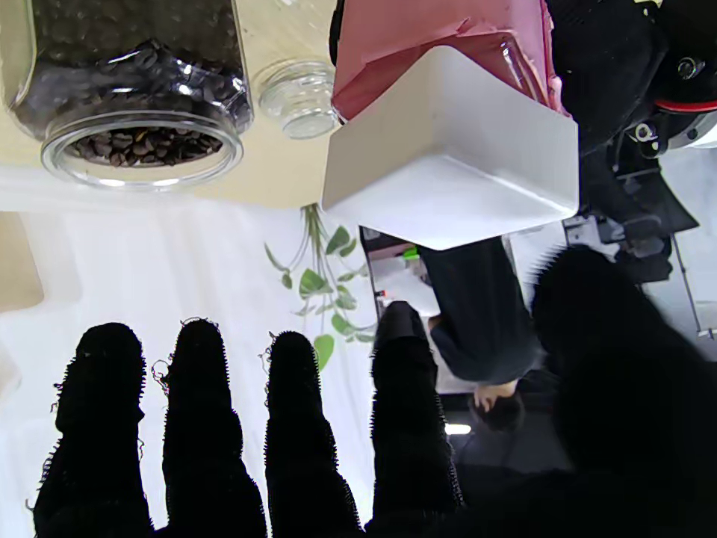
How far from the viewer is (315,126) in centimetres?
42.2

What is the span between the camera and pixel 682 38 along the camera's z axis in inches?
7.96

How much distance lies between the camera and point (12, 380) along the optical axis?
376 mm

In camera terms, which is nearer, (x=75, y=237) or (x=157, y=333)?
(x=75, y=237)

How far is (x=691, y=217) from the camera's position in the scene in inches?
93.35

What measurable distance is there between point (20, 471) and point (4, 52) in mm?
401

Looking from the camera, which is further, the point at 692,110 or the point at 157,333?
the point at 157,333

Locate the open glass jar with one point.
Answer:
[131, 83]

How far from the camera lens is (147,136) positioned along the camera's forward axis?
0.705 feet

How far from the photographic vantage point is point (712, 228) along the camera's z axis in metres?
2.427

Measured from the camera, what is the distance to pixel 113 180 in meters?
0.217

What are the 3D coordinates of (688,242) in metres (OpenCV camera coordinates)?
(1.852, -0.151, 2.549)

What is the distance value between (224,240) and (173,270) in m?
0.162

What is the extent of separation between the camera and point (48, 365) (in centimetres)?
41.3

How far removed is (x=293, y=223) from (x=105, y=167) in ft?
2.641

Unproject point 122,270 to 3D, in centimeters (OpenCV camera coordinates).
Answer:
(-33.0, 0.2, 53.4)

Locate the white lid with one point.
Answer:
[455,172]

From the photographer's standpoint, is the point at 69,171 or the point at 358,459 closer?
the point at 69,171

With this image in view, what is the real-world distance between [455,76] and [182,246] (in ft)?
2.092
